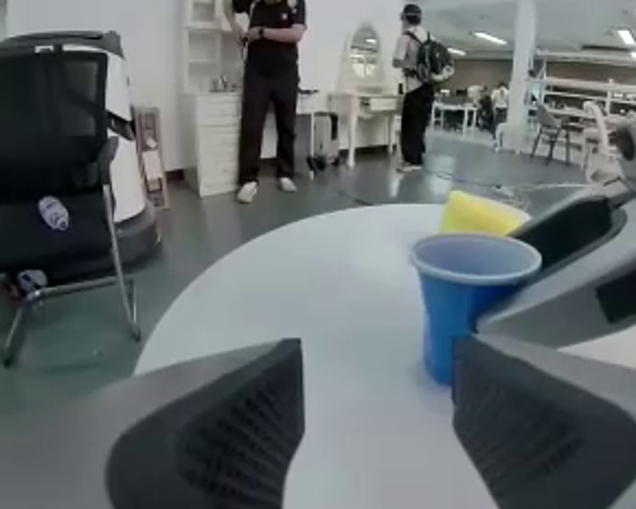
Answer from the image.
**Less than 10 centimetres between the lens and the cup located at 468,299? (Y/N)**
N

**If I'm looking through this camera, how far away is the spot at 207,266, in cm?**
The spot at 207,266 sits about 162.6 centimetres away.

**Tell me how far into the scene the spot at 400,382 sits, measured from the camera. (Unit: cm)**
Around 20.3 centimetres.

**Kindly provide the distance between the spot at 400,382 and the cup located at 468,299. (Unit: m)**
My estimate is 0.082 metres.

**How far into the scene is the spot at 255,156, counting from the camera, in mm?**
Estimated at 2395 millimetres.

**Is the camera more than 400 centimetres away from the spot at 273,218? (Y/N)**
N

